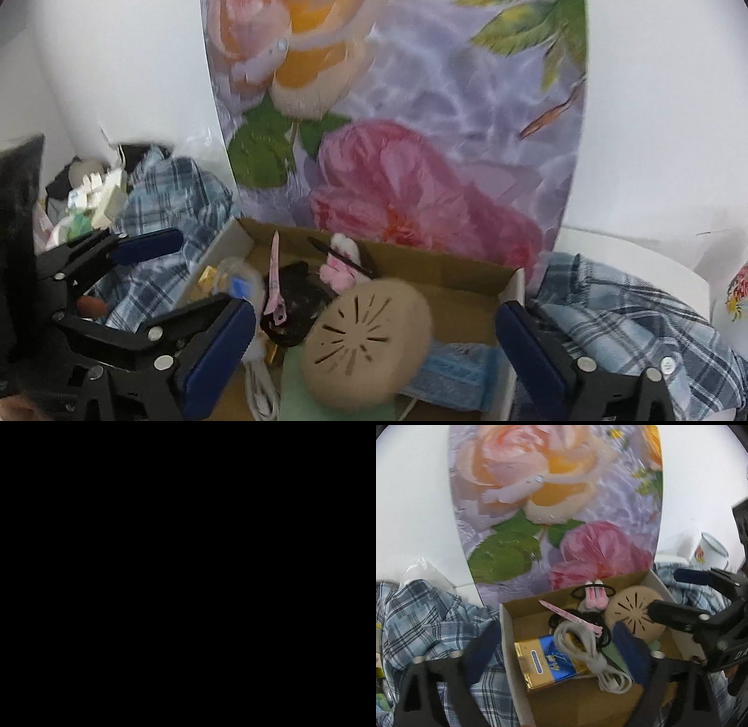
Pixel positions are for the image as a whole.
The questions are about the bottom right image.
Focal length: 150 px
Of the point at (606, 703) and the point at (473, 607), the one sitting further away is the point at (473, 607).
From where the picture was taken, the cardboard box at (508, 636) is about 15.4 cm away.
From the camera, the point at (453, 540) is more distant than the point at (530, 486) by 5.2 cm.
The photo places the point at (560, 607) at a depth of 21.4 cm.
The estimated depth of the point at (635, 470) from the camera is 15.3 cm.
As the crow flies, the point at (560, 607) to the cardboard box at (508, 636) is 8.7 cm.
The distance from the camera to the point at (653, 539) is 21.5 cm.
